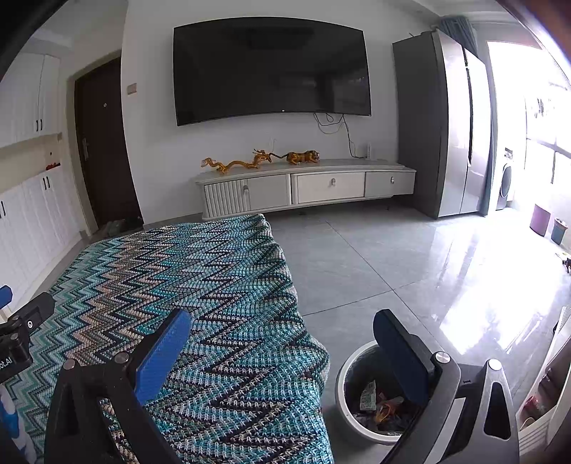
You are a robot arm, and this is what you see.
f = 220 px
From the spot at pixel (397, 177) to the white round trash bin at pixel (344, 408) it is 1.8m.
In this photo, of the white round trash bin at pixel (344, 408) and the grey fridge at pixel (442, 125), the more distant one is the grey fridge.
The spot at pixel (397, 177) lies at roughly 1.6m from the camera.
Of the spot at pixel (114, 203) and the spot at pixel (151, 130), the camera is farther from the spot at pixel (114, 203).
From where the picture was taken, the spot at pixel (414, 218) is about 1.6m away.
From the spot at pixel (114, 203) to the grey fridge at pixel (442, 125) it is 3.3m.
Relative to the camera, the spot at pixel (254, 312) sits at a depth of 0.3m.
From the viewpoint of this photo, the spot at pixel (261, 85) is 1.3m away.
